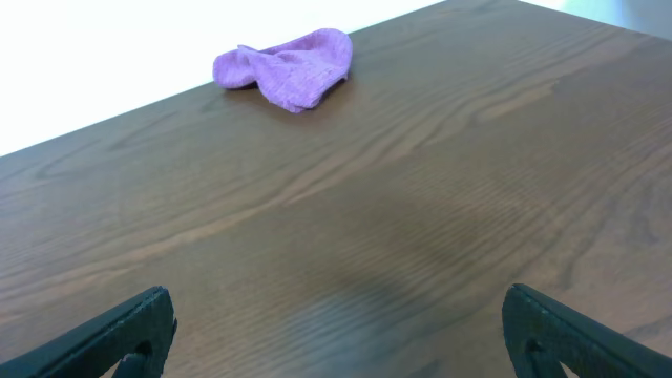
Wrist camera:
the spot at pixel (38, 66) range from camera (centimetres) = 50.4
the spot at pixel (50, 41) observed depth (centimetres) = 49.1
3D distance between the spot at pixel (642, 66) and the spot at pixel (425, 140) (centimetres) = 25.9
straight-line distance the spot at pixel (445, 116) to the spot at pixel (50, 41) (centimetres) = 56.3
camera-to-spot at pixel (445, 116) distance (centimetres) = 37.7
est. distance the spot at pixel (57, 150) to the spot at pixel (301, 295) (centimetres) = 47.2
